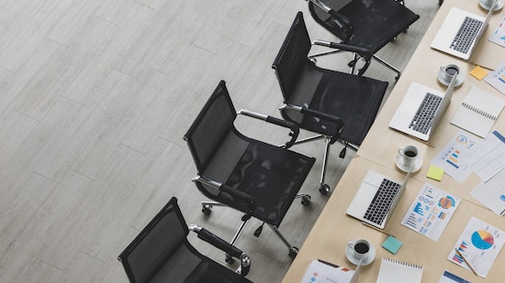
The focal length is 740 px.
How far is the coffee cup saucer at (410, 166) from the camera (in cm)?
426.2
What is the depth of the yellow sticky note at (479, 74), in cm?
467.2
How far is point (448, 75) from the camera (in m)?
4.625
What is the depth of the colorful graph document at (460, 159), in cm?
431.2
